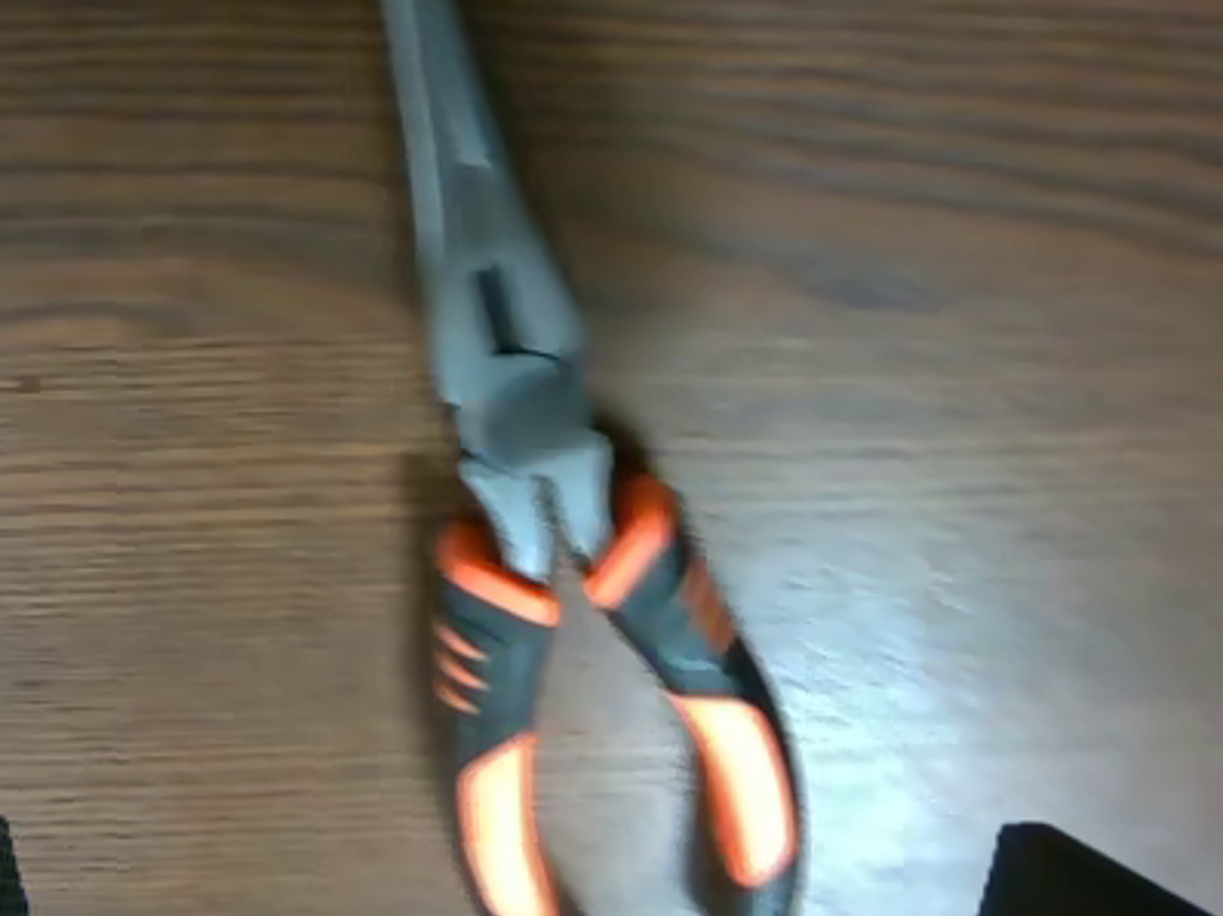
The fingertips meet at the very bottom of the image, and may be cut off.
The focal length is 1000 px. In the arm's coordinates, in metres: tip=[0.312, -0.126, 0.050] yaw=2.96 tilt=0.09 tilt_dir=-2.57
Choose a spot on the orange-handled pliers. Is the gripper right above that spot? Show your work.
Orange-handled pliers: pixel (505, 339)
Going straight down, the gripper lands at: (481, 649)
Error right in the picture: about 0.003 m
Error up in the picture: about 0.041 m
Picture right, in the arm's axes = (cos(yaw), sin(yaw)) = (cos(2.96), sin(2.96)) = (-0.984, 0.181)
Picture up, in the arm's axes = (-sin(yaw), cos(yaw)) = (-0.181, -0.984)
Move = error right * picture right + error up * picture up = 0.003 * (-0.984, 0.181) + 0.041 * (-0.181, -0.984) = (-0.010, -0.040) m
Target = tip + move = (0.312, -0.126) + (-0.010, -0.040) = (0.302, -0.166) m
Length of the move = sqrt((-0.010)^2 + (-0.040)^2) = 0.041 m
Lined up (within 0.02 m)? 0.041 >= 0.02, so no
